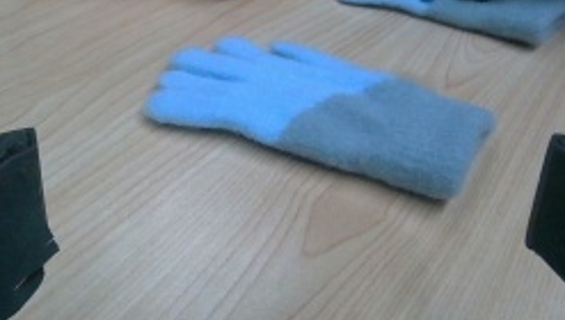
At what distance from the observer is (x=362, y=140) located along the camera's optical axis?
18.8 centimetres

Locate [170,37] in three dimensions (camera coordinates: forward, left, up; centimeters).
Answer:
(25.4, 5.9, 6.5)

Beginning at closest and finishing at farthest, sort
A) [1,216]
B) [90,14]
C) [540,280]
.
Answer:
[1,216], [540,280], [90,14]

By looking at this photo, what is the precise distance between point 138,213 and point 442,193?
10.4 centimetres

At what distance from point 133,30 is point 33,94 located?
0.070 meters

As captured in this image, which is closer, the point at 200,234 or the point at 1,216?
the point at 1,216

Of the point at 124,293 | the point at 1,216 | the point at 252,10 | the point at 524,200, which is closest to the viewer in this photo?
the point at 1,216

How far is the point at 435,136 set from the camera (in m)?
0.189

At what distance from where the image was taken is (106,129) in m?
0.195

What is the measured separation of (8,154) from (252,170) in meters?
0.116

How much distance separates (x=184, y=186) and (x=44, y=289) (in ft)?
0.187

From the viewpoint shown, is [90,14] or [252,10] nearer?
[90,14]

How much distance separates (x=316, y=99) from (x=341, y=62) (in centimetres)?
3.9

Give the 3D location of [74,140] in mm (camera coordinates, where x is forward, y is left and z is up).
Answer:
(188, 81, 8)

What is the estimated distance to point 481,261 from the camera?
166 mm

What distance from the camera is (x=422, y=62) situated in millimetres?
260

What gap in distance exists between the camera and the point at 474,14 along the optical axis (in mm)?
290

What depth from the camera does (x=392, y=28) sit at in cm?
28.7

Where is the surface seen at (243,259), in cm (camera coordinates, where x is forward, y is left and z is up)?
(15.6, 1.2, -3.1)

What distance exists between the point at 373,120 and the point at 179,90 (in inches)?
3.17

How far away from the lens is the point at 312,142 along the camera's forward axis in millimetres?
188

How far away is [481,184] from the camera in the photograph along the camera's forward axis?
0.638 feet

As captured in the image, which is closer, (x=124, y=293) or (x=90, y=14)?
(x=124, y=293)
